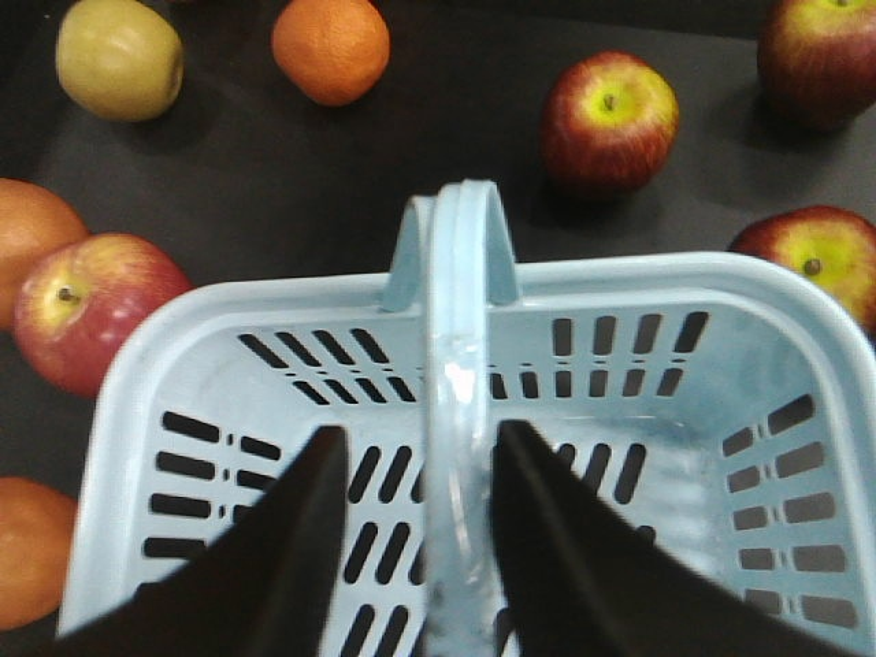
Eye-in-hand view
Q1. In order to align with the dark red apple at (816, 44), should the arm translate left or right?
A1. Right, as far as I can tell.

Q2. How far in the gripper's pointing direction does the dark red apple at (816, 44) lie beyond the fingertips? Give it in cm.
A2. 25.9cm more.

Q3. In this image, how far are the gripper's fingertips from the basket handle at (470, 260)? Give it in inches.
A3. It's 1.7in.

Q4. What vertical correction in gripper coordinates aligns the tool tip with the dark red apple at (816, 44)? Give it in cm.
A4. It's 6.6cm up.

